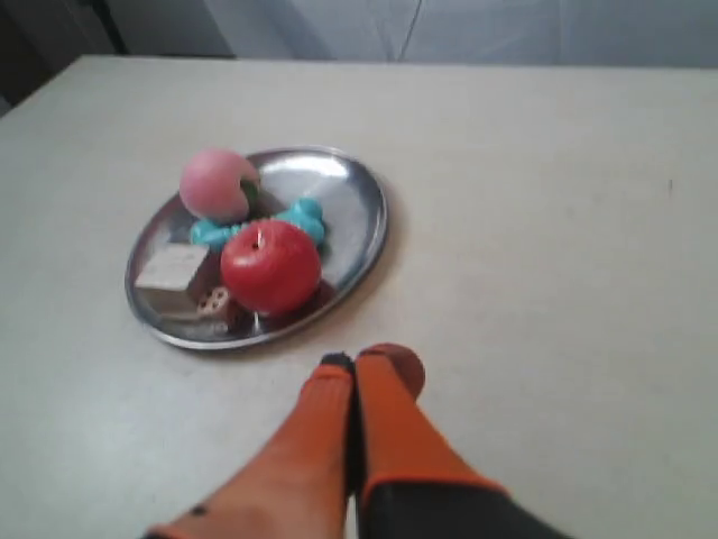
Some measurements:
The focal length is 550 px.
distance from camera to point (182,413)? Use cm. 43.1 cm
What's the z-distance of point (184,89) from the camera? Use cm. 82.9 cm
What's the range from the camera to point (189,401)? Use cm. 43.7 cm
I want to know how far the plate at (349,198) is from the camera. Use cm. 55.7 cm
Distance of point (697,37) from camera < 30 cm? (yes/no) No
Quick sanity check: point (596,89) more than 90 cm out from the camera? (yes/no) No
